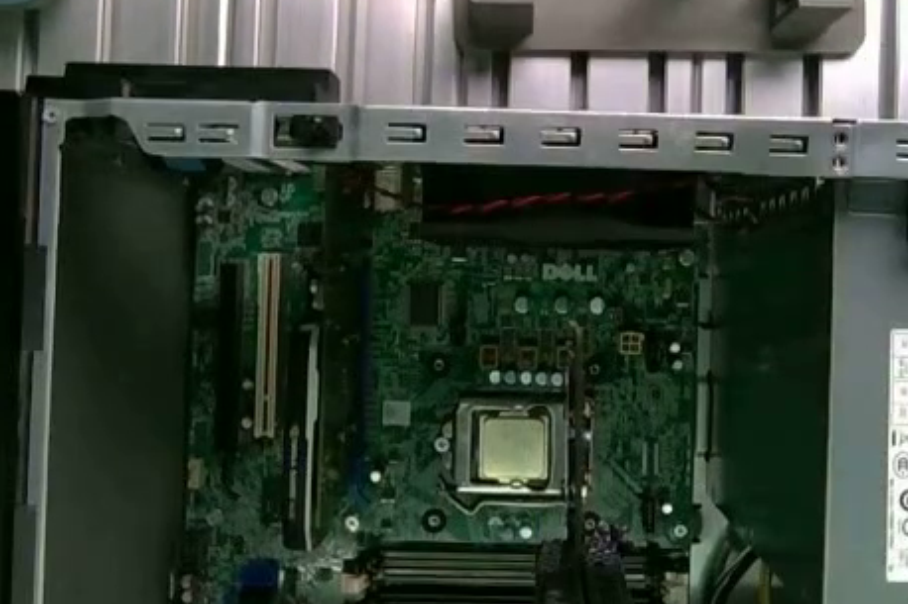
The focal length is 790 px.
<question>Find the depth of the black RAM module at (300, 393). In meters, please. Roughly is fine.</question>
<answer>0.31</answer>
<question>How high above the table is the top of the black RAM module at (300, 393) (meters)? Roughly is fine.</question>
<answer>0.08</answer>
